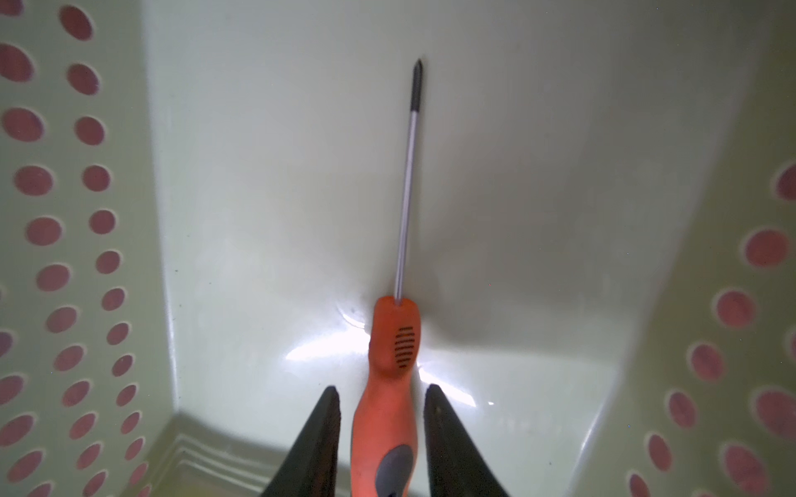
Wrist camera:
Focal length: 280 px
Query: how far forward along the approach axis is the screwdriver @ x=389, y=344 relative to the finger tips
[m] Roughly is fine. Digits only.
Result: 0.01
